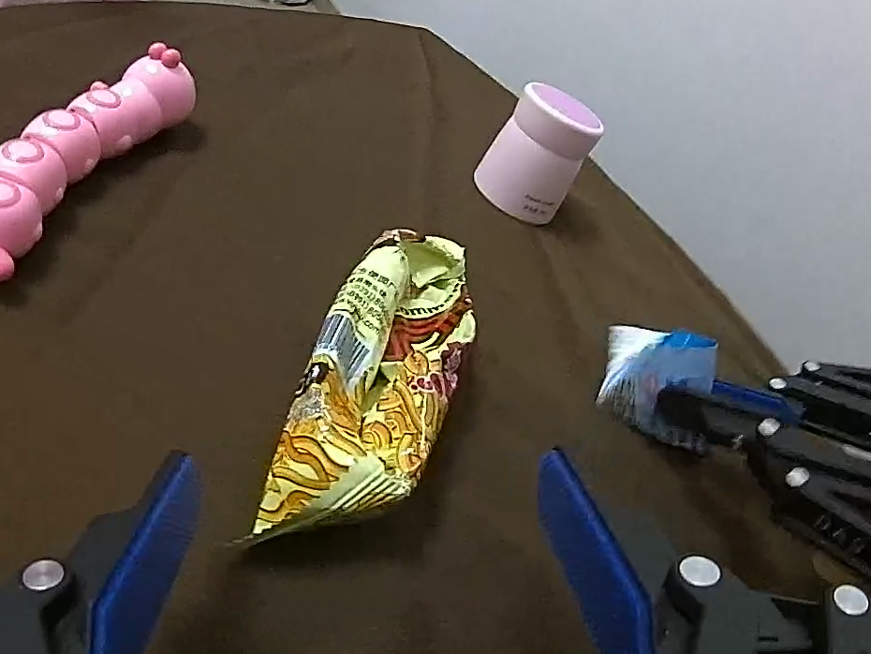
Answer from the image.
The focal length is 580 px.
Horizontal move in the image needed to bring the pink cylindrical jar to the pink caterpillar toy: left.
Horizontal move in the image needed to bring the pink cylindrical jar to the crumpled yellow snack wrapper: left.
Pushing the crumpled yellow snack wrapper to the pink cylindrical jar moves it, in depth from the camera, farther
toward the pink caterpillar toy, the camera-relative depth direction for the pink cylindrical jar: closer
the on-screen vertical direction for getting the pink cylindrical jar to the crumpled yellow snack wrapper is down
